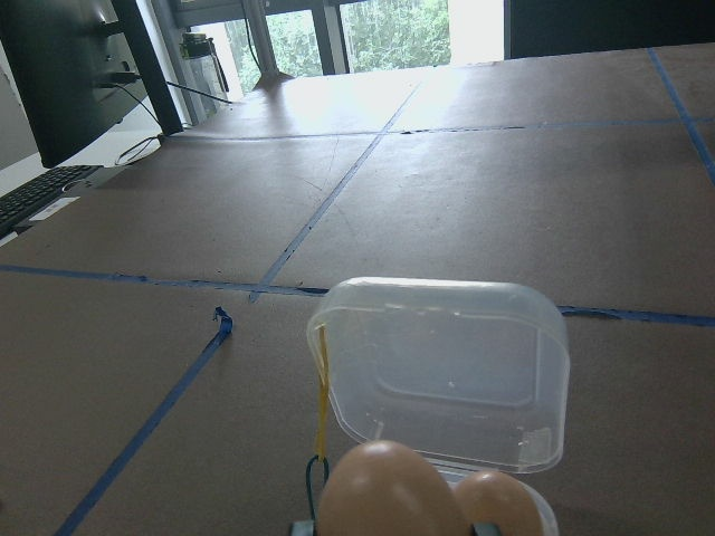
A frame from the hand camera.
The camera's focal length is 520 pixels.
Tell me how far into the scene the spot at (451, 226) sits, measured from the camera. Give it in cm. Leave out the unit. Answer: 52.2
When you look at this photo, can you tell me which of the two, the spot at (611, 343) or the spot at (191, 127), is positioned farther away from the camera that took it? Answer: spot at (191, 127)
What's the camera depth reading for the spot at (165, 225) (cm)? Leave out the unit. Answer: 63.4
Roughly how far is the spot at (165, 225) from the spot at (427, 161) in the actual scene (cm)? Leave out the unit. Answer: 33.8
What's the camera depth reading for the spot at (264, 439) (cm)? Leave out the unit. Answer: 32.8
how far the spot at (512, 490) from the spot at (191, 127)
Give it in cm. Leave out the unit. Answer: 96.6
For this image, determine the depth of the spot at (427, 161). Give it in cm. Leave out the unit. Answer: 67.4
